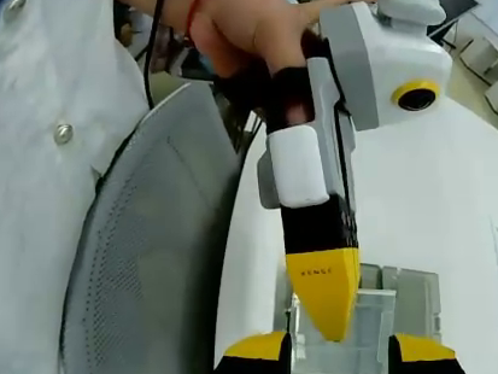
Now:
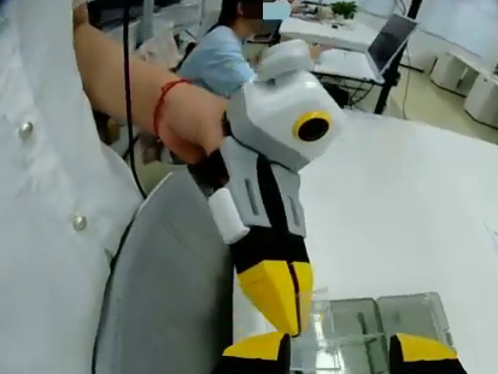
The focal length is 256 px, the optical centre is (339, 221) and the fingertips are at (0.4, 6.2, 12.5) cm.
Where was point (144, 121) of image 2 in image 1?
[173, 10]
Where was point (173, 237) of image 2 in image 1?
[176, 156]
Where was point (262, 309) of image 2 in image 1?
[309, 301]
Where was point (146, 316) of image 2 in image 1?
[130, 249]
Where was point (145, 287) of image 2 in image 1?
[134, 214]
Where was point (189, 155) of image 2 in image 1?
[225, 63]
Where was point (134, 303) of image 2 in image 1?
[119, 233]
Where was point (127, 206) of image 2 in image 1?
[129, 114]
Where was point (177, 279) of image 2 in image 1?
[172, 205]
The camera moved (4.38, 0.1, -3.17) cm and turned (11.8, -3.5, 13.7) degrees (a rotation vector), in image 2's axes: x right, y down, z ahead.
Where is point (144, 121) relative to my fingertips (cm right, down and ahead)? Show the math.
Match in image 1: (173, 10)
Lens distortion: large, but it mostly cancels out here
Without the rotation = (173, 10) rotated by (-11.8, 3.5, -13.7) degrees = (179, 127)
Parallax in x = 179 - 144 = 35 px
Pixels from centre = 179 - 339 = -160 px
Depth = (focal length × move right - pixels from centre × move ahead) / parallax = (256 × 4.38 - (-160) × (-3.17)) / 35 = (1121.28 - 507.2) / 35 = 614.08 / 35 = 17.5 cm
Right of the camera ≈ -18.5 cm
Down from the camera ≈ -9.5 cm
From the fingertips = (right, down, depth) - fingertips = (-18.5, -9.5, 17.5) - (0.4, 6.2, 12.5) = (-18.9, -15.7, 5.0) cm
Between the fingers? no
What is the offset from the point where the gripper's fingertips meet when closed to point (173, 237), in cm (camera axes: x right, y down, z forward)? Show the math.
Match in image 1: (176, 156)
Lens distortion: too large to triangulate
Depth ≈ 26.9 cm
Right of the camera ≈ -20.7 cm
Down from the camera ≈ 1.9 cm
From the fingertips = (right, down, depth) - fingertips = (-20.7, 1.9, 26.9) - (0.4, 6.2, 12.5) = (-21.1, -4.3, 14.4) cm
Between the fingers? no
